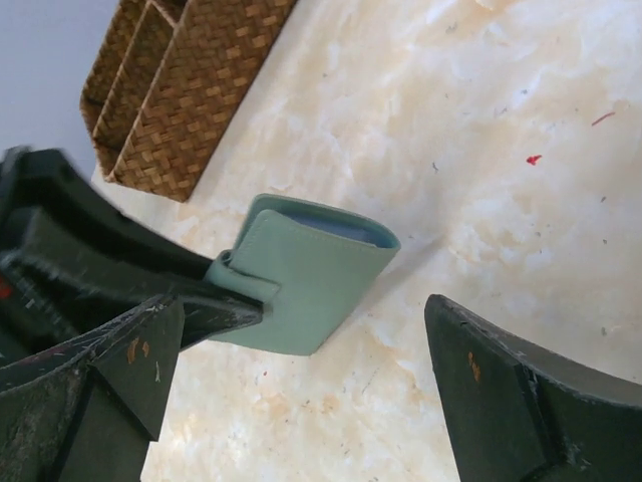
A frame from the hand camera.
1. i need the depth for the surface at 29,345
16.9 cm from the camera.
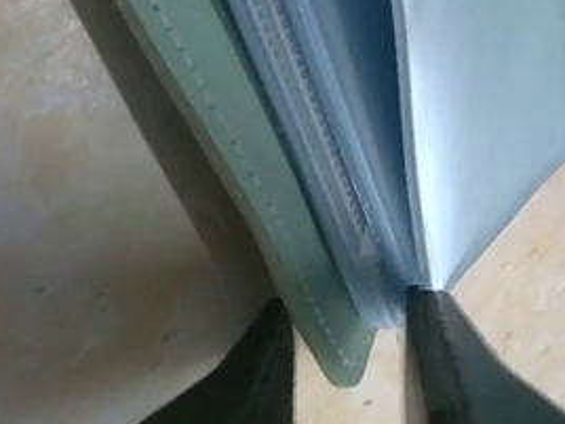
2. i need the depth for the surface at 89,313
12.7 cm from the camera.
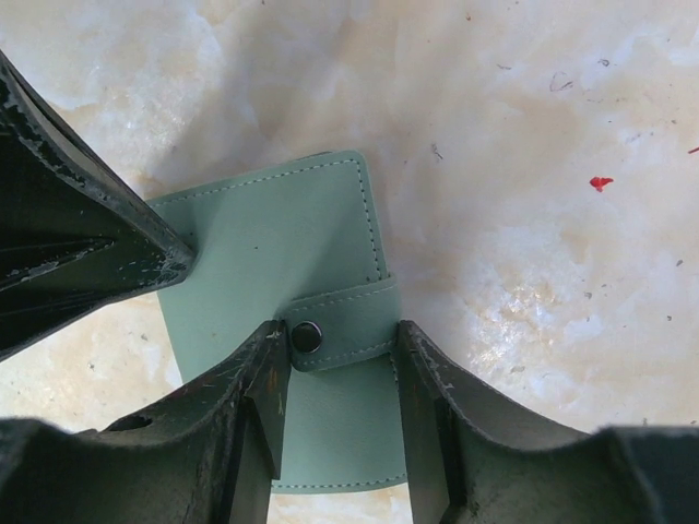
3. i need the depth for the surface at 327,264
14.7 cm from the camera.
